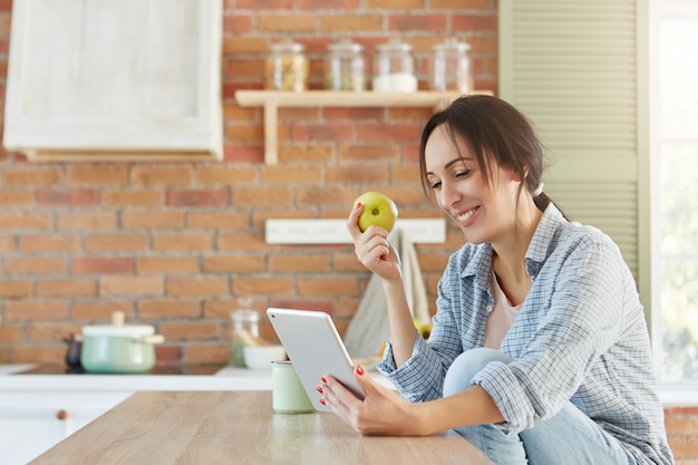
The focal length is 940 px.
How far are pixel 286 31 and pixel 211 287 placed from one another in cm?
97

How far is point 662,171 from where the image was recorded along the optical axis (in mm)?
3463

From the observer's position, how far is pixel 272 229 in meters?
3.37

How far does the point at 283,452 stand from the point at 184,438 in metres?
0.19

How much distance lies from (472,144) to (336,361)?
0.56 meters

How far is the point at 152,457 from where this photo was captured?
126 cm

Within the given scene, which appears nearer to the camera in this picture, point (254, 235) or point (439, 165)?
point (439, 165)

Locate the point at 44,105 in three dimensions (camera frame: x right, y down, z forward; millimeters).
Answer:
(-1030, -429, 3178)

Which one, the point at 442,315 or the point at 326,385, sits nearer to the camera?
the point at 326,385

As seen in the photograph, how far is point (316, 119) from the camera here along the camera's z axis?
3420mm

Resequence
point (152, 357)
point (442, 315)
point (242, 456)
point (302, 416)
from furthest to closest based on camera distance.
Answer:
point (152, 357) > point (442, 315) > point (302, 416) > point (242, 456)

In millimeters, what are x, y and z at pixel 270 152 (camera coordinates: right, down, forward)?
(-280, -286, 3352)

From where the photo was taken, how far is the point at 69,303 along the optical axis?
11.1ft

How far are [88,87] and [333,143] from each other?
874 millimetres

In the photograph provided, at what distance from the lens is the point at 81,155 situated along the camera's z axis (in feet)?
11.0

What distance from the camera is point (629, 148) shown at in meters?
3.34

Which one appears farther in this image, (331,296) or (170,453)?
(331,296)

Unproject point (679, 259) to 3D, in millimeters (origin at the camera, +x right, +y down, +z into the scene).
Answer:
(1206, 98, 3432)

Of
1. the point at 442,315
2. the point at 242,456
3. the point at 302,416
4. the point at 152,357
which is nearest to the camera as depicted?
the point at 242,456

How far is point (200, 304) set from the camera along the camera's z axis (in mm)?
3389

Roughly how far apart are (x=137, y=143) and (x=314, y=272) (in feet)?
2.55

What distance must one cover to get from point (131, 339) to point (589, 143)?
1.72 m

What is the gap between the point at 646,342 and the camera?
1767 millimetres
